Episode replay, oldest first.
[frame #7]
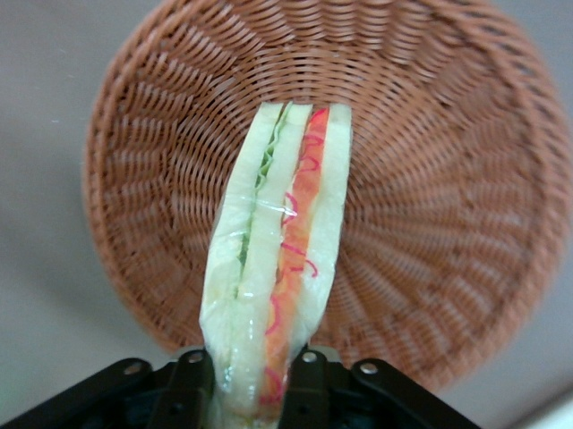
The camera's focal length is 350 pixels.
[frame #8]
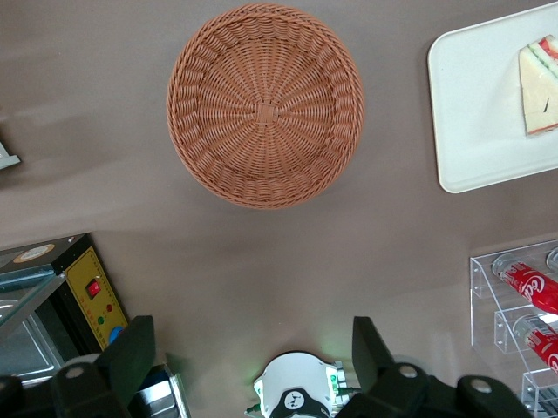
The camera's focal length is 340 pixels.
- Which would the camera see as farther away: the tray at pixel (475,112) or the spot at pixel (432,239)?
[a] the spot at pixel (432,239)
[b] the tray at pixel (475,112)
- [a] the spot at pixel (432,239)
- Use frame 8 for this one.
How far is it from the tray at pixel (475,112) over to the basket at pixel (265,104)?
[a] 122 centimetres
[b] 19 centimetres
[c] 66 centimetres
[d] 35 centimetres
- [d] 35 centimetres
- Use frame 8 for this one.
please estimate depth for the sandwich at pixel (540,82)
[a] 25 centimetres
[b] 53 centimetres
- [b] 53 centimetres
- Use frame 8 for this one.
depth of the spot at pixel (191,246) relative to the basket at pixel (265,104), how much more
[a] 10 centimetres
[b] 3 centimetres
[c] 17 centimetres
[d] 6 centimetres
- [a] 10 centimetres
